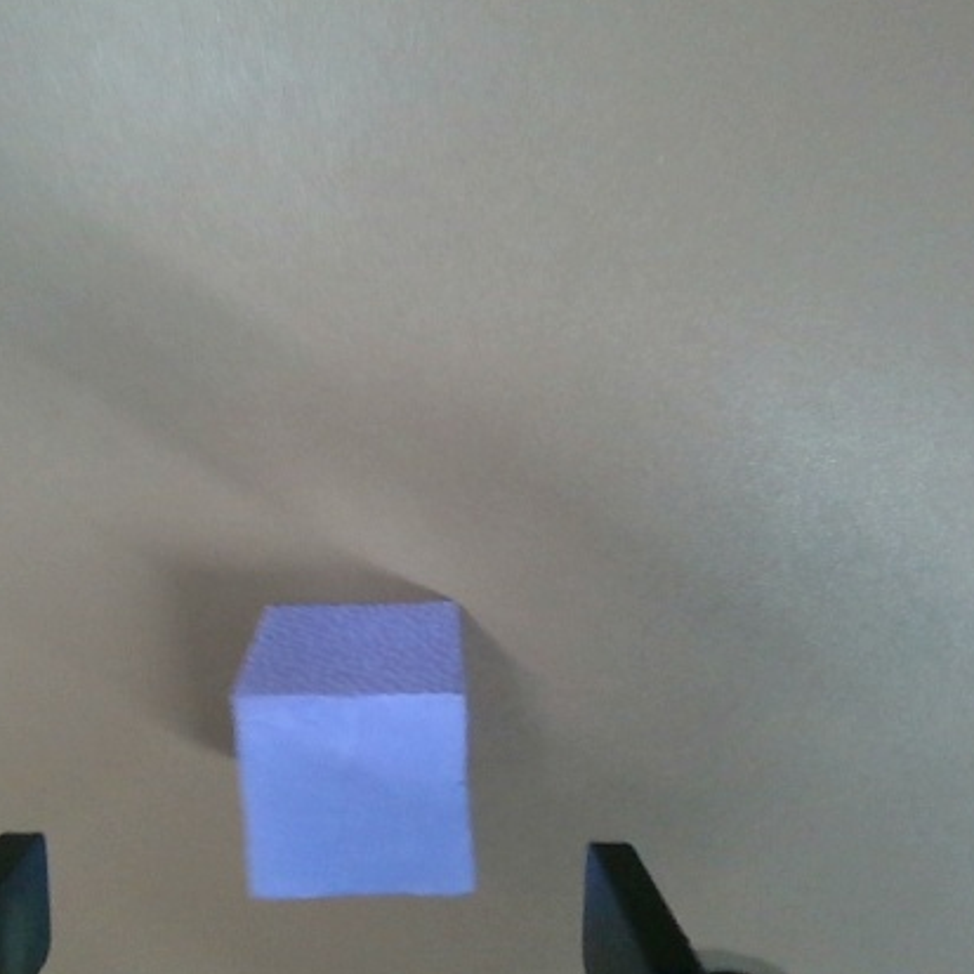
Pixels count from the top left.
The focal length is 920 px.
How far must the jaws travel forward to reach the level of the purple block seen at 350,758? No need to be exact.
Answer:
Looks like 7 centimetres.
